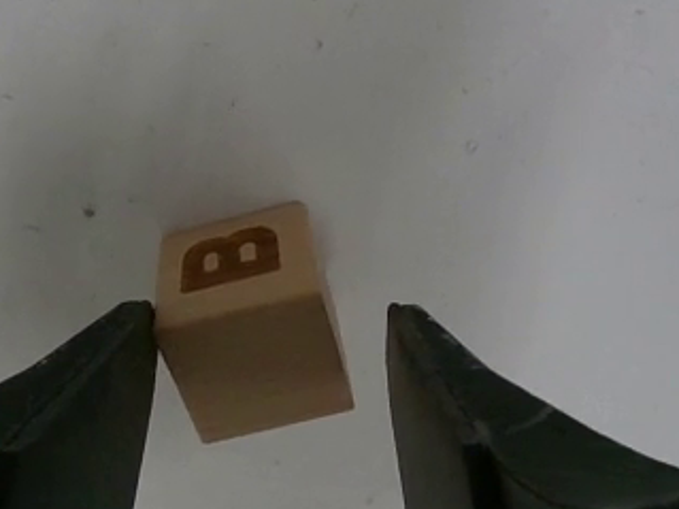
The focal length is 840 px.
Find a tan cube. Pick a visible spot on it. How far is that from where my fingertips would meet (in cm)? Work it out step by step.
Where the fingertips would meet: at (264, 320), depth ≈ 14.9 cm
Tan cube: at (245, 329), depth ≈ 14.1 cm
Ahead = object depth - fingertip depth = 14.1 - 14.9 = -0.8 cm
Right of the fingertips ≈ -0.3 cm
Down from the fingertips ≈ 0.1 cm
Straight-line distance = √(ahead² + right² + down²) = √((-0.8)² + (-0.3)² + 0.1²) = 0.9 cm
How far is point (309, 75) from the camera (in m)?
0.149
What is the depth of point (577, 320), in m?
0.187
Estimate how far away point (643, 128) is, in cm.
16.1
